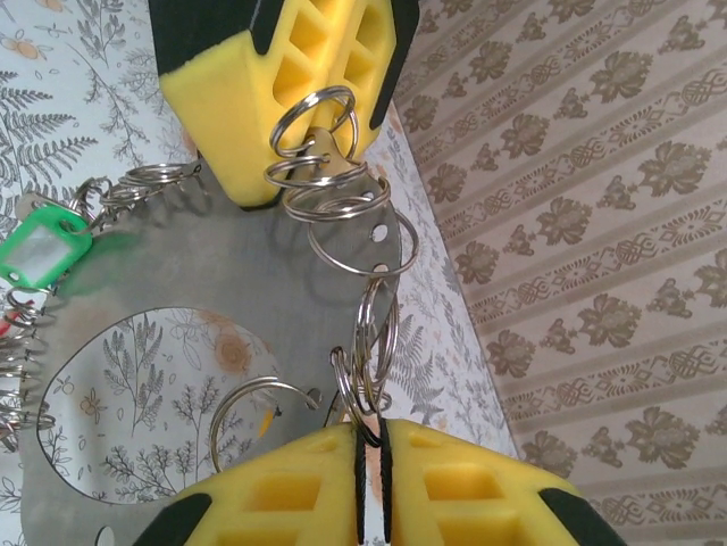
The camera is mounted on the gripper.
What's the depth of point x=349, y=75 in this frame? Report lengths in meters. 0.124 m
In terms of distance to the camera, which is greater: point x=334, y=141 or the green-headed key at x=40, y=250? The green-headed key at x=40, y=250
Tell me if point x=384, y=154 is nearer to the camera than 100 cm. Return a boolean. True
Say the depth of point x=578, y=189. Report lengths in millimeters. 587 mm
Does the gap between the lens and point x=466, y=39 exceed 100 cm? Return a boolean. False
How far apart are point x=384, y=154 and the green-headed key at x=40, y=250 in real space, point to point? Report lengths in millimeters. 521 mm
